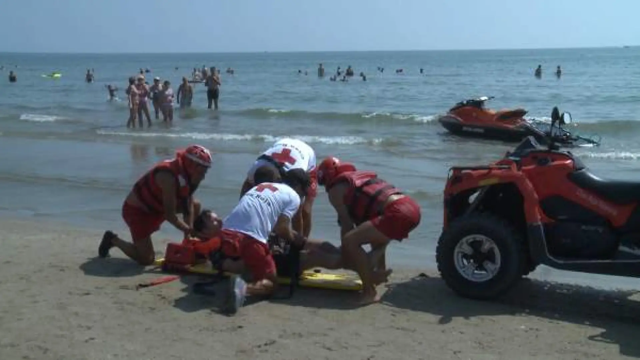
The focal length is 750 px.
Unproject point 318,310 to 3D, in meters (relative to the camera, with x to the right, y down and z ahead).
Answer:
(-0.01, 0.93, 5.36)

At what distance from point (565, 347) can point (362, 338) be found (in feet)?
4.06

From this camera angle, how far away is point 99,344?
4.48 metres

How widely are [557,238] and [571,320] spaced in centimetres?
59

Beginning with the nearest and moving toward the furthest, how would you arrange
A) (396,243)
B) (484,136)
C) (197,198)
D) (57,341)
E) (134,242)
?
(57,341) → (134,242) → (396,243) → (197,198) → (484,136)

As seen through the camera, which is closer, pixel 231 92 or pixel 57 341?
pixel 57 341

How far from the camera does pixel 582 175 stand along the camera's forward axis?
17.2 feet

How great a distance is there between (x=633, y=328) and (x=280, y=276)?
8.48 feet

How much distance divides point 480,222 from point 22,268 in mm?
3789

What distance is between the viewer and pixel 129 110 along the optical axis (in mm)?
25719

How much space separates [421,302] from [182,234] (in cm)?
341

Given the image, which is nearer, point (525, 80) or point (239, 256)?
point (239, 256)

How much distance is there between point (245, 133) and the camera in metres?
21.4

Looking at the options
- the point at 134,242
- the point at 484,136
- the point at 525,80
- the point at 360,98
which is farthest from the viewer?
the point at 525,80

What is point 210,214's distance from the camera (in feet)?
21.7

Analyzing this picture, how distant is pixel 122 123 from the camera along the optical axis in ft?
79.9

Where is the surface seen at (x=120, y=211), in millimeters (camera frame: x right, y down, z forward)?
(-2519, 393, 9461)

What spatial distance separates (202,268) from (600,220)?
10.2 feet

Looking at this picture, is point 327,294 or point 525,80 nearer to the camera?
point 327,294

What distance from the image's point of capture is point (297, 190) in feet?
19.5

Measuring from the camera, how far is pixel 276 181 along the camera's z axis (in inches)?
238

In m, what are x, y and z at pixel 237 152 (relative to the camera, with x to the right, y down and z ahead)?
(-1.74, -0.57, 15.83)

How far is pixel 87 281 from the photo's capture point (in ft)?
19.6
